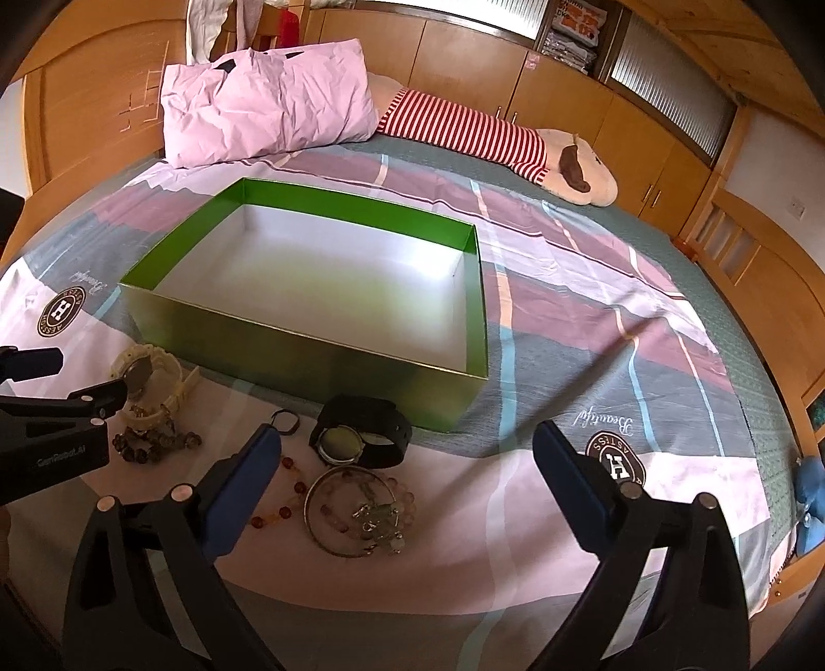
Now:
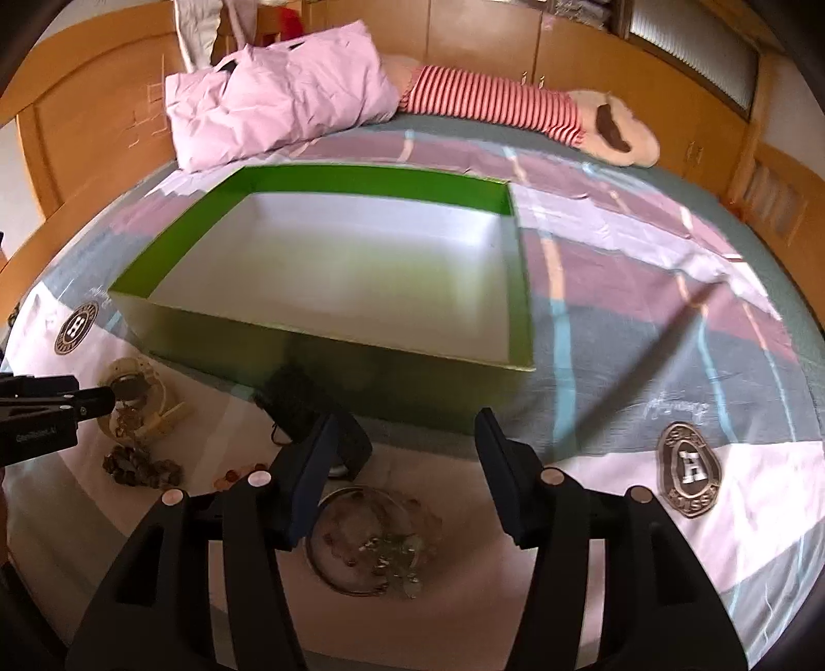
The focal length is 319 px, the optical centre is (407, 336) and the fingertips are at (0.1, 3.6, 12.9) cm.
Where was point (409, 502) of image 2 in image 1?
[388, 479]
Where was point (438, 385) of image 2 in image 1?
[409, 386]
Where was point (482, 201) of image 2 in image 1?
[449, 238]
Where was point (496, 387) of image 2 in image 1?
[457, 393]
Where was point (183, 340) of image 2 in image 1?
[187, 334]
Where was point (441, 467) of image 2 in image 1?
[411, 453]
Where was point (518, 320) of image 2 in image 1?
[476, 341]
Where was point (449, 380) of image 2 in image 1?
[419, 383]
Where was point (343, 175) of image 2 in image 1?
[332, 201]
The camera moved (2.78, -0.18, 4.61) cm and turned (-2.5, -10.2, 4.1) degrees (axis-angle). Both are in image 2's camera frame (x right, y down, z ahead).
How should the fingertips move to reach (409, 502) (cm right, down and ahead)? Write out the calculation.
Same point in image 1: (388, 479)
Lens distortion: large, but it has little effect on this depth
With the camera's turn undone = (388, 479) rotated by (2.5, 10.2, -4.1) degrees = (454, 463)
Shift in x = 454 - 409 = 45 px
Pixels from centre = 454 - 407 = 47 px
Depth = (focal length × move right - pixels from centre × move ahead) / shift = (319 × 2.78 - 47 × 4.61) / 45 = (886.82 - 216.67) / 45 = 670.15 / 45 = 14.9 cm
Right of the camera ≈ 0.1 cm
Down from the camera ≈ 8.6 cm
Offset = (right, down, depth) - fingertips = (0.1, 8.6, 14.9) - (0.1, 3.6, 12.9) = (0.0, 5.0, 2.0) cm
Would closing now pinch that exact spot? no
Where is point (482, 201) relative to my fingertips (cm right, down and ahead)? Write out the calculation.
Same point in image 1: (449, 238)
Lens distortion: too large to triangulate
Depth ≈ 26.9 cm
Right of the camera ≈ 7.0 cm
Down from the camera ≈ -12.4 cm
Offset = (right, down, depth) - fingertips = (7.0, -12.4, 26.9) - (0.1, 3.6, 12.9) = (6.9, -16.0, 14.0) cm
Would closing now pinch that exact spot? no
